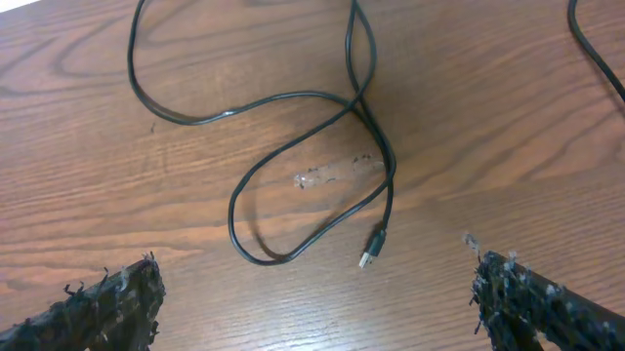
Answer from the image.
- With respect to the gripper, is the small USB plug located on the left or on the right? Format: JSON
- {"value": "right"}
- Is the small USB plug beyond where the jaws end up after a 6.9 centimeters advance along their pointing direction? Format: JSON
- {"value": true}
